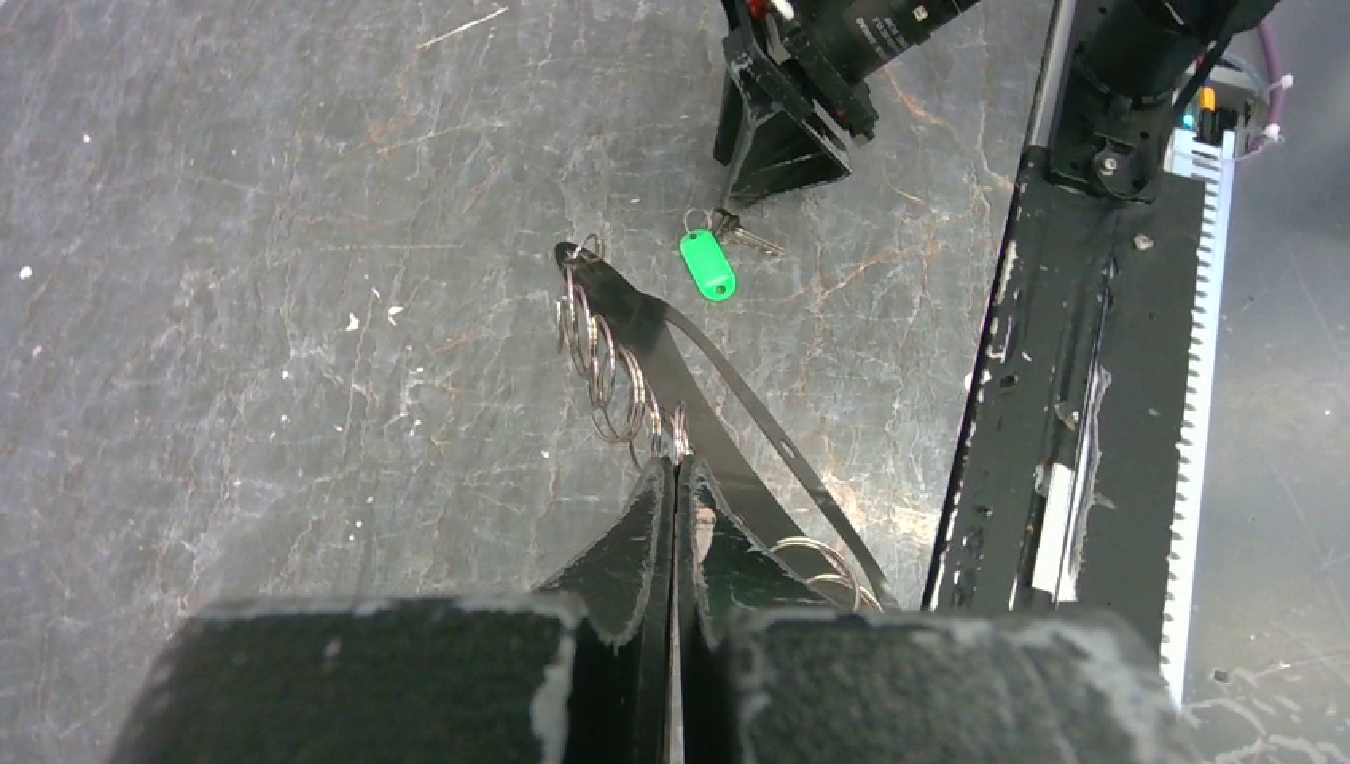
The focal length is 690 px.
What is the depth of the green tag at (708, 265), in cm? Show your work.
Actual size: about 4.8 cm
Edge pixels: (691, 231), (725, 299)
Size in pixels = sqrt((725 - 691)^2 + (299 - 231)^2) = 76 px
Distance = focal length * actual size / size in pixels = 690 * 4.8 / 76 = 43.6 cm
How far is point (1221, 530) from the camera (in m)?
0.363
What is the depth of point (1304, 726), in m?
0.331
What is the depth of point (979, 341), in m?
0.402
